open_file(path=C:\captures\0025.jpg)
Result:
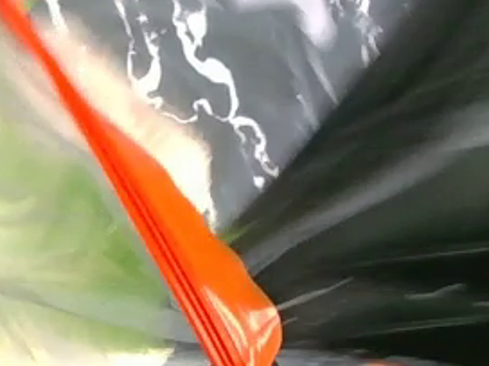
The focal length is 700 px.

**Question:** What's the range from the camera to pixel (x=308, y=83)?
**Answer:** About 45.5 centimetres

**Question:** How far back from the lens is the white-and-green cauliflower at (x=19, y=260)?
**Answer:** About 32.5 centimetres

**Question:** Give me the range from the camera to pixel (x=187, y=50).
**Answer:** About 39.7 centimetres

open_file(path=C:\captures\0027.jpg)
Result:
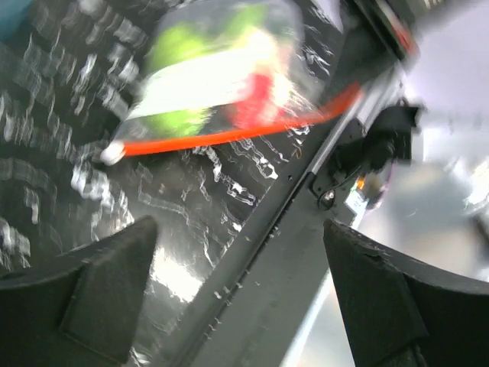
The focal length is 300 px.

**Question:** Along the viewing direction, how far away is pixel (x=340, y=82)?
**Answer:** About 29.2 centimetres

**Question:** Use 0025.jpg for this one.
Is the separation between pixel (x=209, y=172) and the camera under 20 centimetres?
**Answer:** Nope

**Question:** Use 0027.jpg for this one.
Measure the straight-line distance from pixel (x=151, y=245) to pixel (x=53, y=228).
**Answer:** About 24.5 centimetres

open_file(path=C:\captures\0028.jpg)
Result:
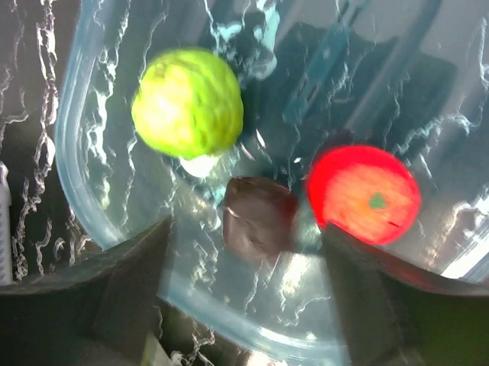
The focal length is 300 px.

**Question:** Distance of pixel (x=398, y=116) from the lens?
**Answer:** About 20.8 centimetres

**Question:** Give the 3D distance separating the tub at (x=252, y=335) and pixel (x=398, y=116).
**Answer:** About 22.9 centimetres

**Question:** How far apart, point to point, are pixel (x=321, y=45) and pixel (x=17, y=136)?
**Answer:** About 30.4 centimetres

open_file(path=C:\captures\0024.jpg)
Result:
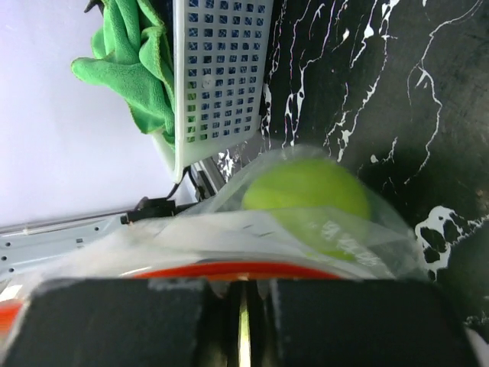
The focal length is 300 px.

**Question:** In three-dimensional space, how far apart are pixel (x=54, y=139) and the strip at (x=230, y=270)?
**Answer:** About 70.4 centimetres

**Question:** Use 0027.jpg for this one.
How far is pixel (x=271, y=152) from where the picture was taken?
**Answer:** About 47.8 centimetres

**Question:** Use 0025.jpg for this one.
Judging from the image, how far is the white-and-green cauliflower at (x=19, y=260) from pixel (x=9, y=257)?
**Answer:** About 0.4 centimetres

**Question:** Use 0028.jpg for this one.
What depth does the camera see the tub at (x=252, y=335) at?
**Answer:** About 28.3 centimetres

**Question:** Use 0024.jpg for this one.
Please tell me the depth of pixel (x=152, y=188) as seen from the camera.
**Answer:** About 83.4 centimetres

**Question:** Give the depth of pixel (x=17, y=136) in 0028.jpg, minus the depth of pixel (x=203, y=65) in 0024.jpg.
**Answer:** 4.7 centimetres

